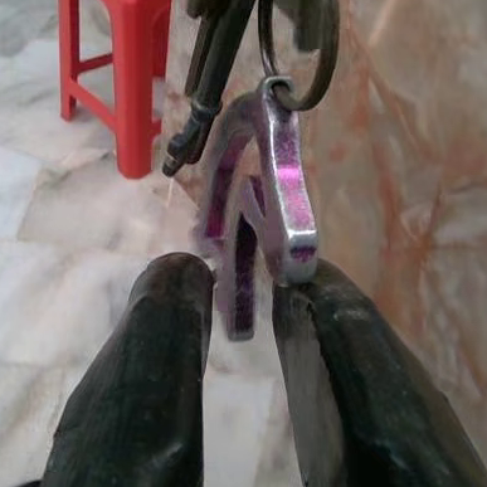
depth of the red stool leg at column 131, row 30
=> 970 millimetres
Can you estimate how wide the red stool leg at column 131, row 30 actually is?
=> 76 millimetres
